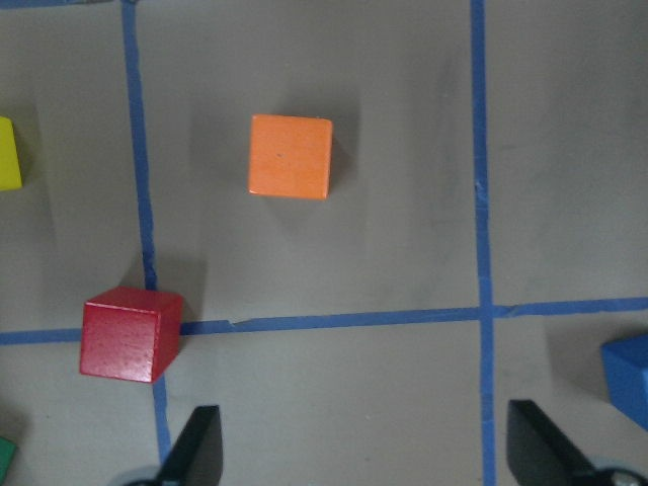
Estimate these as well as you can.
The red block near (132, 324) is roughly 2.5 inches across.
